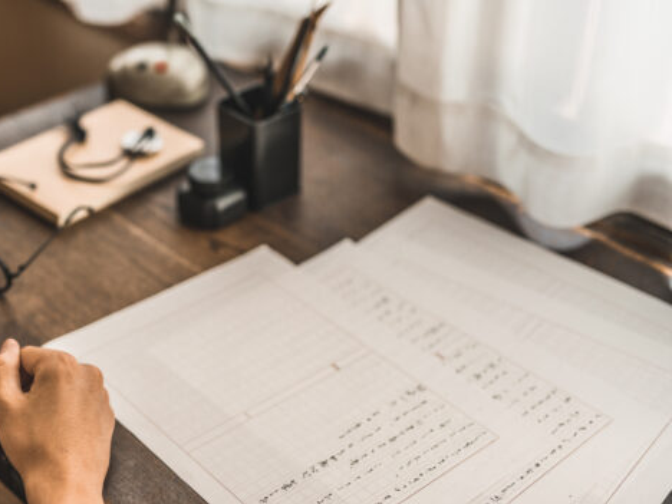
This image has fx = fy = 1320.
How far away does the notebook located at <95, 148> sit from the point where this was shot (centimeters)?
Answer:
Approx. 128.0 cm.
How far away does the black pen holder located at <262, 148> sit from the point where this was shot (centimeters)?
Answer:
Approx. 119.1 cm.
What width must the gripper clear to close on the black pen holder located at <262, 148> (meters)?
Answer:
Approx. 0.076 m.
